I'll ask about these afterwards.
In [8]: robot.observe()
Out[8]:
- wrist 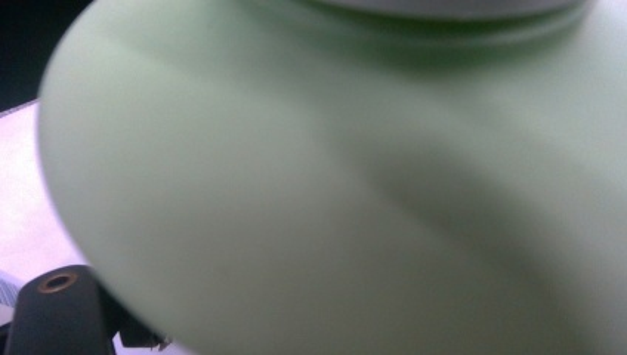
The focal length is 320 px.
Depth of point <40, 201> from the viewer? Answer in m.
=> 0.271
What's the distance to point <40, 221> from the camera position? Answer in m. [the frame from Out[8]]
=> 0.261
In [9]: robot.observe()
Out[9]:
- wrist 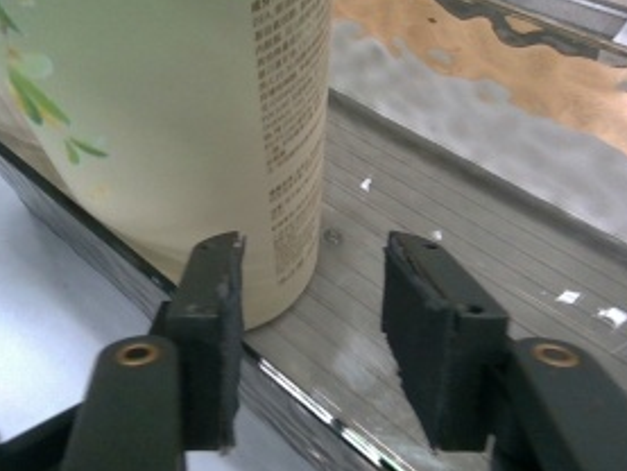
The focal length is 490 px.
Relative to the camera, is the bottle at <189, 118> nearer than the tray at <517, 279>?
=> Yep.
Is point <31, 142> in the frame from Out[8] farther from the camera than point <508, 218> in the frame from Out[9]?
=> Yep.
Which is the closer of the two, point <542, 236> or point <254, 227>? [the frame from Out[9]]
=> point <254, 227>
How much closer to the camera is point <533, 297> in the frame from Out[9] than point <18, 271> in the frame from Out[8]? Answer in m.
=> 0.036
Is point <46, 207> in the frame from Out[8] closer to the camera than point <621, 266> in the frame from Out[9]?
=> Nope.
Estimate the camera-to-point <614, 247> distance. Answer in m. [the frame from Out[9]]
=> 0.212
